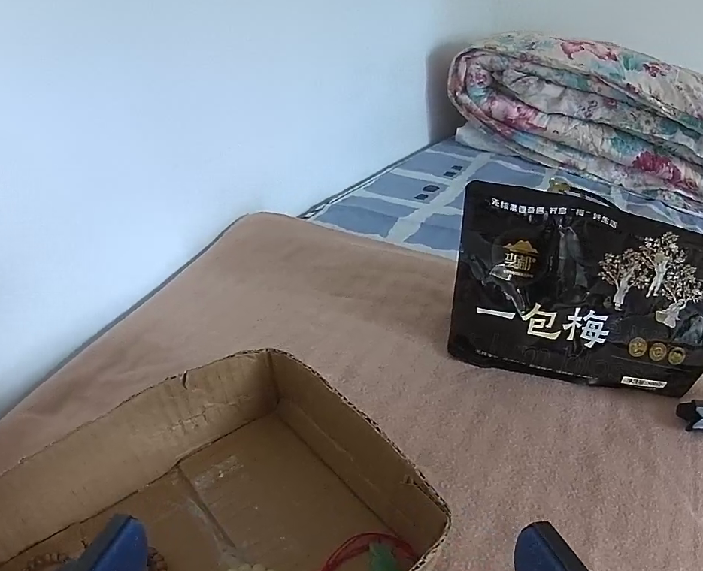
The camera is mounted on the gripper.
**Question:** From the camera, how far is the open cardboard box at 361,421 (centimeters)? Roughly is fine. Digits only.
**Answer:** 24

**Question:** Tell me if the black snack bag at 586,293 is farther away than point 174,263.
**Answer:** no

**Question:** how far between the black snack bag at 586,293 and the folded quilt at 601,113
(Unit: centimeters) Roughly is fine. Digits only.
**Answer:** 74

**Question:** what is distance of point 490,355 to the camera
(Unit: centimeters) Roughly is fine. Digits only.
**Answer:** 37

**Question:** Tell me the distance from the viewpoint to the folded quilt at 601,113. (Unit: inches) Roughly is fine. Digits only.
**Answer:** 33

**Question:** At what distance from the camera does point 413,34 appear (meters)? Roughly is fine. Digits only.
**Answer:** 0.86

